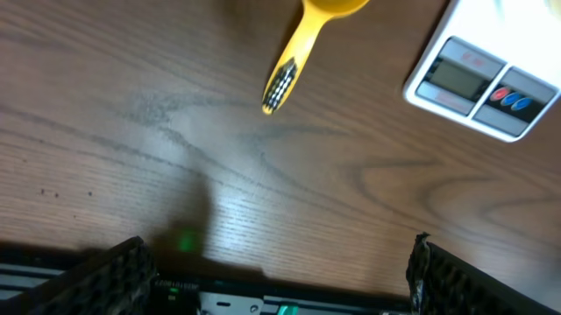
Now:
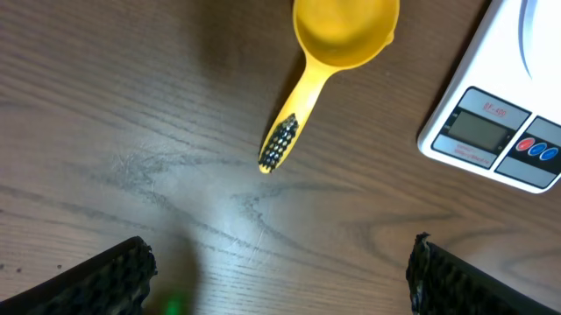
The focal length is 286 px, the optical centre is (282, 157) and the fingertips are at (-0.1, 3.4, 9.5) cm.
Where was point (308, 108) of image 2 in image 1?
[305, 52]
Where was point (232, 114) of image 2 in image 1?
[240, 58]
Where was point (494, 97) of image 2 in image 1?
[473, 47]
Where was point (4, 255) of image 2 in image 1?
[44, 181]
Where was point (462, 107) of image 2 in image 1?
[443, 55]
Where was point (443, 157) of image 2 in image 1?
[426, 104]
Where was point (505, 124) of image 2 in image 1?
[482, 74]
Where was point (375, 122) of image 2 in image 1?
[366, 69]
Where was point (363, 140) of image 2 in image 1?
[355, 86]
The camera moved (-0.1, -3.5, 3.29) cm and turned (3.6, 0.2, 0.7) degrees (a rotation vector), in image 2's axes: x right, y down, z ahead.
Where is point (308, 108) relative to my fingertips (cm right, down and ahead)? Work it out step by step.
Match in image 1: (305, 52)
Lens distortion: small
Without the rotation = (305, 52) rotated by (-3.6, -0.2, -0.7) degrees = (302, 72)
Parallax in y = 72 - 108 = -36 px
Pixels from centre = 72 - 157 = -85 px
Depth = (focal length * move down - pixels from centre * move ahead) / parallax = (286 * (-3.5) - (-85) * 3.29) / (-36) = (-1001 - (-279.65)) / (-36) = -721.35 / (-36) = 20.0 cm
Right of the camera = (x - centre x) * depth / focal length = (308 - 282) * 20.0 / 286 = 1.8 cm
Down from the camera = (y - centre y) * depth / focal length = (108 - 157) * 20.0 / 286 = -3.4 cm
From the fingertips = (right, down, depth) - fingertips = (1.8, -3.4, 20.0) - (-0.1, 3.4, 9.5) = (1.9, -6.8, 10.5) cm
Between the fingers? no
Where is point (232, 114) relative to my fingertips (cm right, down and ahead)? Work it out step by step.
Match in image 1: (240, 58)
Lens distortion: small
Without the rotation = (240, 58) rotated by (-3.6, -0.2, -0.7) degrees = (239, 78)
Parallax in y = 78 - 114 = -36 px
Pixels from centre = 78 - 157 = -79 px
Depth = (focal length * move down - pixels from centre * move ahead) / parallax = (286 * (-3.5) - (-79) * 3.29) / (-36) = (-1001 - (-259.91)) / (-36) = -741.09 / (-36) = 20.6 cm
Right of the camera = (x - centre x) * depth / focal length = (232 - 282) * 20.6 / 286 = -3.6 cm
Down from the camera = (y - centre y) * depth / focal length = (114 - 157) * 20.6 / 286 = -3.1 cm
From the fingertips = (right, down, depth) - fingertips = (-3.6, -3.1, 20.6) - (-0.1, 3.4, 9.5) = (-3.5, -6.5, 11.1) cm
Between the fingers? no
